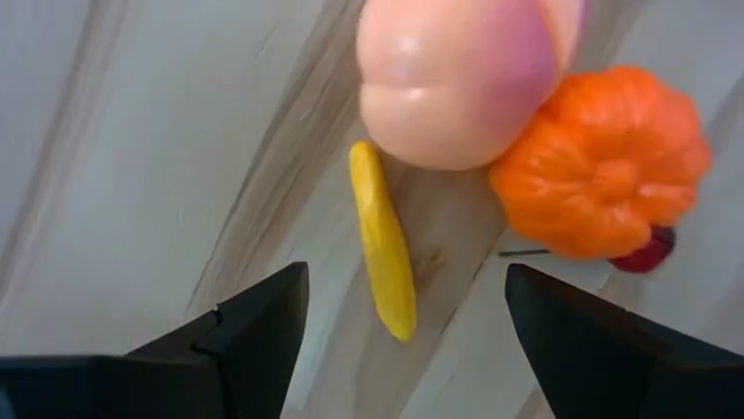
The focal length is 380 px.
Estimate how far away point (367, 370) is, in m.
0.14
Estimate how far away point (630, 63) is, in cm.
11.9
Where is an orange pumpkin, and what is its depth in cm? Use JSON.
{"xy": [598, 174], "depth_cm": 9.0}
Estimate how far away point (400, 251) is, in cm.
11.8
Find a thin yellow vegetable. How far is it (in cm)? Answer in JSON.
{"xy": [384, 240], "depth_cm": 11.5}
